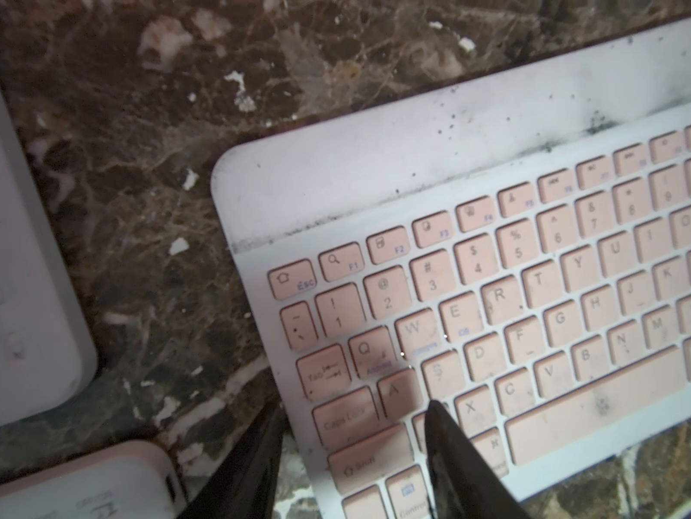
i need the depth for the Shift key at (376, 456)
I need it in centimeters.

approximately 10.2 cm

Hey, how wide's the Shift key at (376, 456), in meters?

approximately 0.014 m

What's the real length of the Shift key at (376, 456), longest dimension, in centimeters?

approximately 2.9 cm

